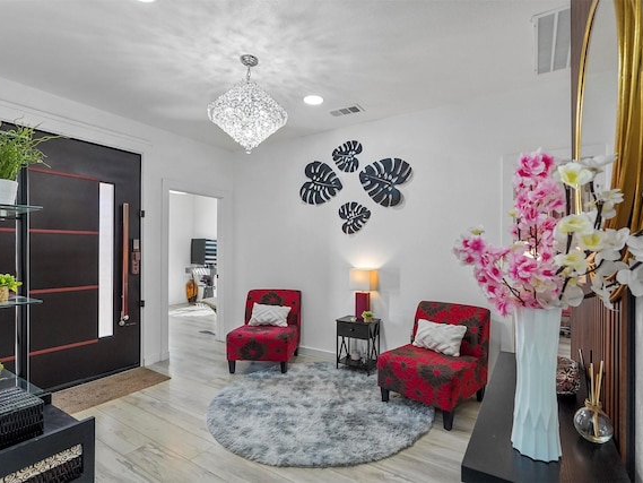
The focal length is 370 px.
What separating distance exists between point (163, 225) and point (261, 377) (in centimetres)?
211

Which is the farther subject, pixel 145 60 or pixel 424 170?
pixel 424 170

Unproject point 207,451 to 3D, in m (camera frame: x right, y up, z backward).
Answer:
(-0.75, -1.39, -2.44)

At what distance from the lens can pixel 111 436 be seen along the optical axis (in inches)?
104

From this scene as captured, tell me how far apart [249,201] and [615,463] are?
187 inches

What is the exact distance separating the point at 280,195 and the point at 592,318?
3.96 m

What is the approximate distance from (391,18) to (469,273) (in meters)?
2.25

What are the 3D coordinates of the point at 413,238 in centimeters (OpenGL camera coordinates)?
(96, 4, -379)

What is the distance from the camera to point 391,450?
2.39 meters

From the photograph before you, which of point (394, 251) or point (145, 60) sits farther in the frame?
point (394, 251)

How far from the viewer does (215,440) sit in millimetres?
2570

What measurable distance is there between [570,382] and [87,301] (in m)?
4.03

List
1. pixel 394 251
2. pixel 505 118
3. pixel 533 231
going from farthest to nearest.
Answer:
pixel 394 251 > pixel 505 118 > pixel 533 231

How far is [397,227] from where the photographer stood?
12.8 feet

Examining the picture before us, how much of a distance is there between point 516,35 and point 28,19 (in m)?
3.08

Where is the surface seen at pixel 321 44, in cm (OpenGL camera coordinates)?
(0, 134, -250)

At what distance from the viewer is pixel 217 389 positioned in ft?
11.4

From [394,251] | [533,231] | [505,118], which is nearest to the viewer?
[533,231]

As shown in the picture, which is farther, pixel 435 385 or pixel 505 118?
pixel 505 118

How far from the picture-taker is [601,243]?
0.64 metres

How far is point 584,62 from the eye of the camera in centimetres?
122

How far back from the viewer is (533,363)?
873 millimetres

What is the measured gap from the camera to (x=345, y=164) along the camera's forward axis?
425cm
